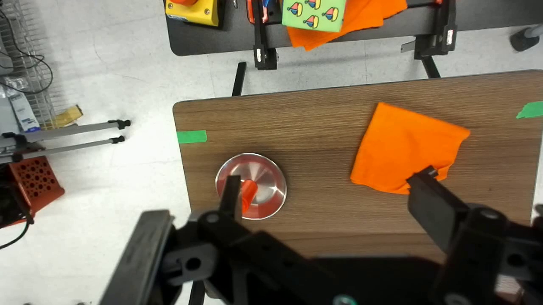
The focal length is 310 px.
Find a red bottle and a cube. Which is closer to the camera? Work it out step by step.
Red bottle: at (249, 191), depth: about 58.5 cm
Cube: at (314, 15), depth: about 42.7 cm
Comparison: 42.7 < 58.5
Answer: cube
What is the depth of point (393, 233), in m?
0.615
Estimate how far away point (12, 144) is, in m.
1.218
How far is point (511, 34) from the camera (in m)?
1.068
